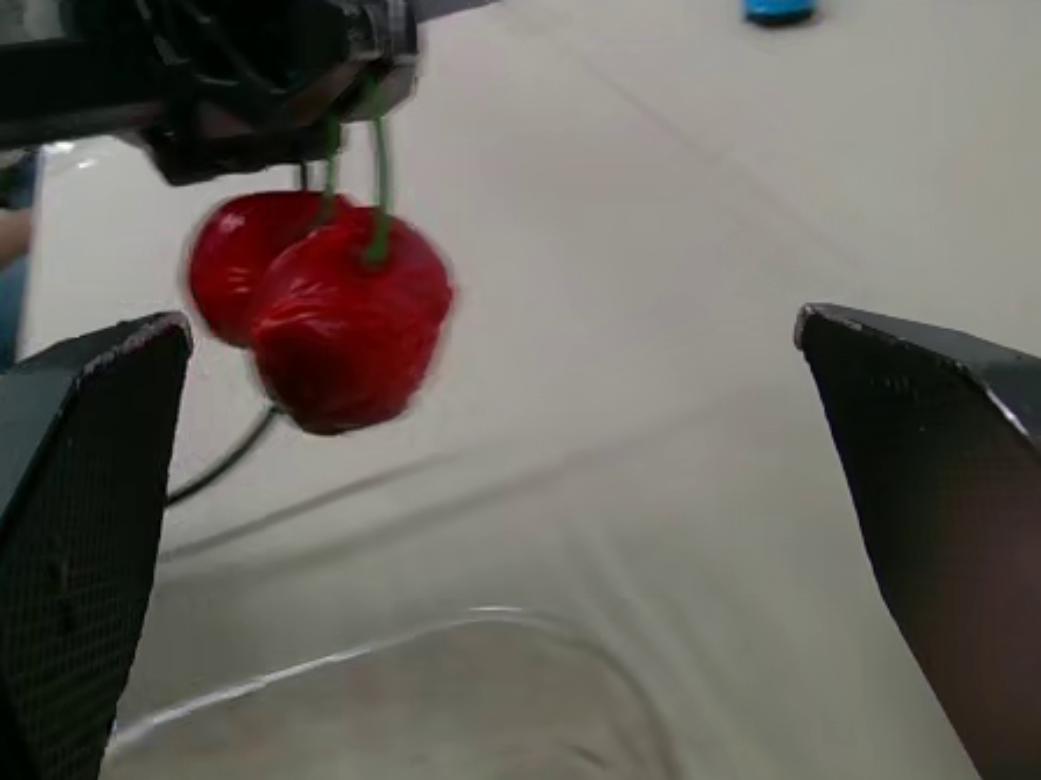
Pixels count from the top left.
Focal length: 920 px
The red cherry at <345, 331> is at a depth of eleven centimetres.
To fit around the red cherry at <345, 331>, the fingers should spread three centimetres.
